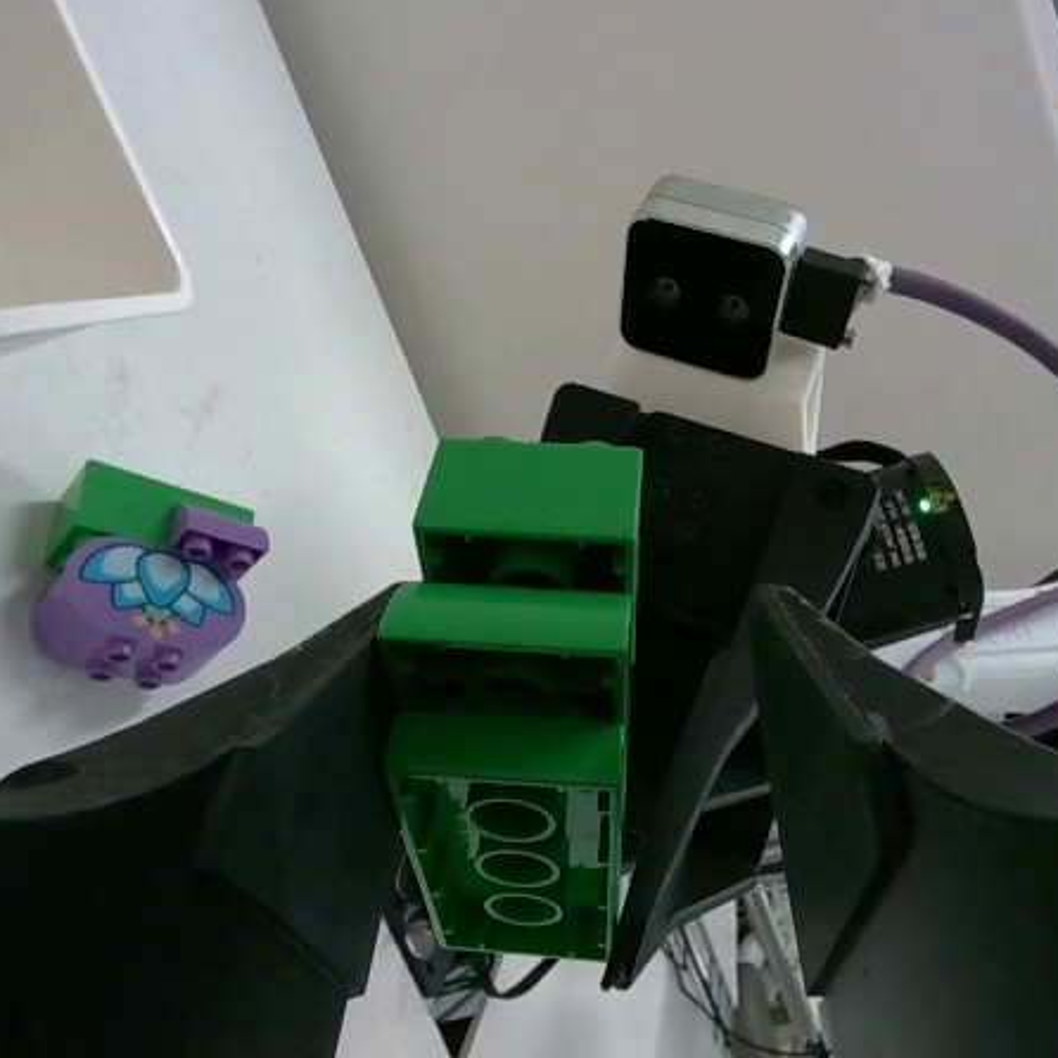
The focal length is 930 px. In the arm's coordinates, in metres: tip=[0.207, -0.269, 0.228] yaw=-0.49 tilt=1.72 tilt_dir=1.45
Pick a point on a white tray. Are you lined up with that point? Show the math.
White tray: pixel (22, 233)
Where the gripper would land if lowered straight down: left of the image
Error right in the image ~ -0.095 m, after correcting for the viewing angle (in raw pixels, the point is right of the landing spot)
Error up in the image ~ 0.185 m
Image right, in the arm's axes = (cos(yaw), sin(yaw)) = (cos(-0.49), sin(-0.49)) = (0.882, -0.471)
Image up, in the arm's axes = (-sin(yaw), cos(yaw)) = (0.471, 0.882)
Move = error right * image right + error up * image up = -0.095 * (0.882, -0.471) + 0.185 * (0.471, 0.882) = (0.003, 0.208) m
New position = tip + move = (0.207, -0.269) + (0.003, 0.208) = (0.210, -0.061) m
Length of the move = sqrt(0.003**2 + 0.208**2) = 0.208 m
Lined up (within 0.02 m)? 0.208 >= 0.02, so no
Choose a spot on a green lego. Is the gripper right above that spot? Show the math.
Green lego: pixel (110, 501)
Where the gripper would land if lowered straight down: left of the image
Error right in the image ~ -0.006 m, after correcting for the viewing angle (in raw pixels, the point is right of the landing spot)
Error up in the image ~ 0.167 m
Image right, in the arm's axes = (cos(yaw), sin(yaw)) = (cos(-0.49), sin(-0.49)) = (0.882, -0.471)
Image up, in the arm's axes = (-sin(yaw), cos(yaw)) = (0.471, 0.882)
Move = error right * image right + error up * image up = -0.006 * (0.882, -0.471) + 0.167 * (0.471, 0.882) = (0.073, 0.150) m
New position = tip + move = (0.207, -0.269) + (0.073, 0.150) = (0.280, -0.119) m
Length of the move = sqrt(0.073**2 + 0.150**2) = 0.167 m
Lined up (within 0.02 m)? 0.167 >= 0.02, so no
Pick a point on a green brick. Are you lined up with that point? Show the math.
Green brick: pixel (518, 513)
Where the gripper would land if lowered straight down: left of the image
Error right in the image ~ -0.027 m, after correcting for the viewing angle (in raw pixels, the point is right of the landing spot)
Error up in the image ~ -0.017 m
Image right, in the arm's axes = (cos(yaw), sin(yaw)) = (cos(-0.49), sin(-0.49)) = (0.882, -0.471)
Image up, in the arm's axes = (-sin(yaw), cos(yaw)) = (0.471, 0.882)
Move = error right * image right + error up * image up = -0.027 * (0.882, -0.471) + (-0.017) * (0.471, 0.882) = (-0.032, -0.002) m
New position = tip + move = (0.207, -0.269) + (-0.032, -0.002) = (0.175, -0.271) m
Length of the move = sqrt((-0.032)**2 + (-0.002)**2) = 0.032 m
Lined up (within 0.02 m)? 0.032 >= 0.02, so no
